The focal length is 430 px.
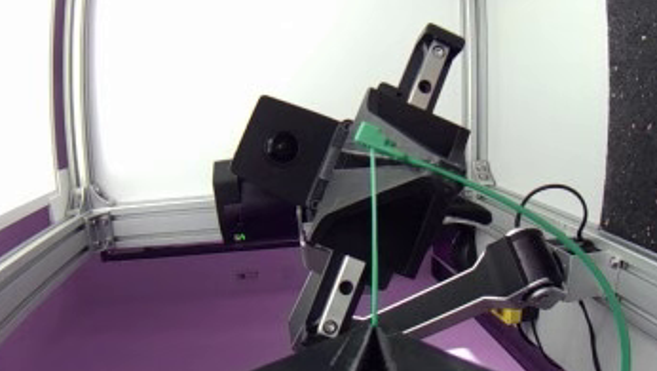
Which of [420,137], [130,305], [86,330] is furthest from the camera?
[130,305]

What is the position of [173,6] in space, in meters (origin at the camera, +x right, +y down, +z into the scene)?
(-0.290, -0.330, 0.713)

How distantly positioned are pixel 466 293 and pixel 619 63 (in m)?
0.32

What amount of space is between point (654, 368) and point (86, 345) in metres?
2.74

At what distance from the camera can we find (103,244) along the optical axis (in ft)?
2.35

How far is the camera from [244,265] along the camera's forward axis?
2.99m

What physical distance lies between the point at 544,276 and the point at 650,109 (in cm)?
21.9

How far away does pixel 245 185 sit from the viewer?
0.867ft

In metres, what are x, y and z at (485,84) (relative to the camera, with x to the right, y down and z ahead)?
(0.292, -0.196, 0.767)

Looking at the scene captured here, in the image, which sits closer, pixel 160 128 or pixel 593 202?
pixel 593 202

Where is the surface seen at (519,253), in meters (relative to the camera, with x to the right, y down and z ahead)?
(0.196, 0.069, 0.411)

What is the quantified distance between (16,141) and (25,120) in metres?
0.04

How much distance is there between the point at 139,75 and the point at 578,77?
28.23 inches

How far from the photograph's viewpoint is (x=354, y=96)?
786 millimetres

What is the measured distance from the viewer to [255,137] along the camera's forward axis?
215 millimetres

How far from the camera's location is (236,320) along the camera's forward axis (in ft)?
8.54

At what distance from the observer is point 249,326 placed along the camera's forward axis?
8.316 ft

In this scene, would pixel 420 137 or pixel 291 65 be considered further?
pixel 291 65

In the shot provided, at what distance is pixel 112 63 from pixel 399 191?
0.76 meters

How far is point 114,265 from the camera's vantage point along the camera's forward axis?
113.50 inches

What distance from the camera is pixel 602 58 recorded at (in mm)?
442

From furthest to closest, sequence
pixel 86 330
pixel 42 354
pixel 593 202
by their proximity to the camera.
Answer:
pixel 86 330
pixel 42 354
pixel 593 202

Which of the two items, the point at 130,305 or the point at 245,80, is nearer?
the point at 245,80
